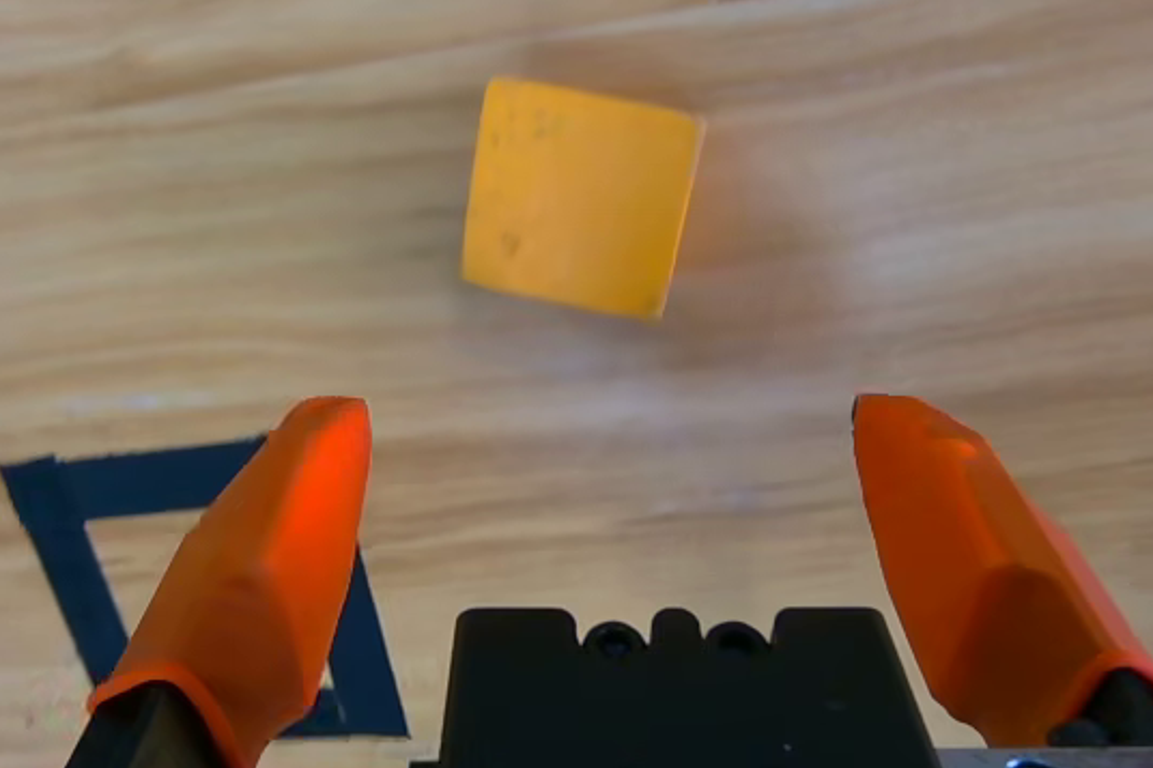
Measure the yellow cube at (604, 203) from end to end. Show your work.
True size ≈ 3.9 cm
Edges: (473, 177), (682, 219)
Size in pixels = √((682 - 473)² + (219 - 177)²) = 213 px
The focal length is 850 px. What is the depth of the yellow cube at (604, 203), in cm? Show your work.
Depth = focal length · true size / size in pixels = 850 · 3.9 / 213 = 15.6 cm
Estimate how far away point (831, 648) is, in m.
0.079
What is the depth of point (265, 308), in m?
0.212
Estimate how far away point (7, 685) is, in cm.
26.9
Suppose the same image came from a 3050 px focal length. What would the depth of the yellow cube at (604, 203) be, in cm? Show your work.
Depth = focal length · true size / size in pixels = 3050 · 3.9 / 213 = 55.8 cm
